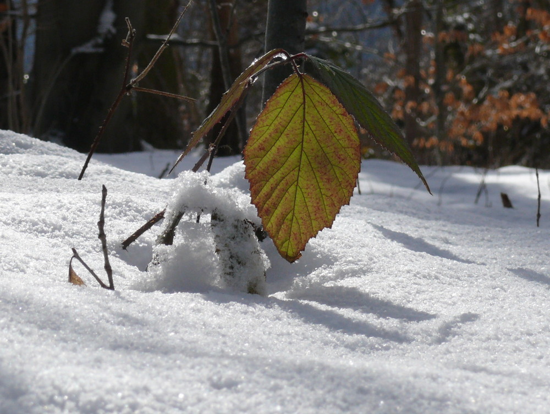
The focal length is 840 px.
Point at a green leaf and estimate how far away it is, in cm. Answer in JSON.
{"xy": [301, 163], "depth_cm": 33.7}
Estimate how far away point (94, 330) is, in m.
0.281
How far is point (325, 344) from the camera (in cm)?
29.6
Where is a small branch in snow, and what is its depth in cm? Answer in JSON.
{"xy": [117, 99], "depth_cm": 38.8}
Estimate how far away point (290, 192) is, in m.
0.337
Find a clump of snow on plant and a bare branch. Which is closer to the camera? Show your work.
Clump of snow on plant: at (209, 240), depth ≈ 37.0 cm
Bare branch: at (104, 239), depth ≈ 32.3 cm
Comparison: 32.3 < 37.0
Closer: bare branch
